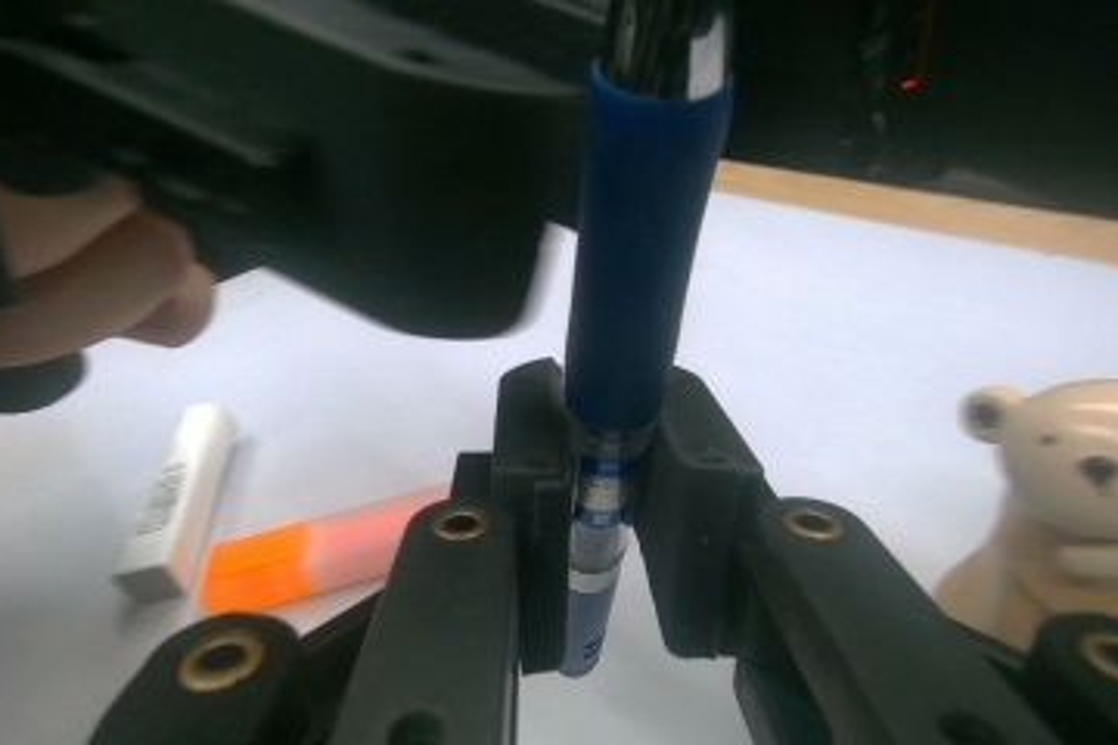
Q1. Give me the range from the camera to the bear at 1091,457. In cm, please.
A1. 10.2 cm

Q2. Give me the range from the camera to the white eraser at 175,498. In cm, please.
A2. 25.1 cm

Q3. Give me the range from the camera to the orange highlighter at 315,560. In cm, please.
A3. 22.4 cm

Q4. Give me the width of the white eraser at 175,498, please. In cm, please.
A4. 2.3 cm

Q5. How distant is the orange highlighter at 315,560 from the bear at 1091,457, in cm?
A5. 20.4 cm

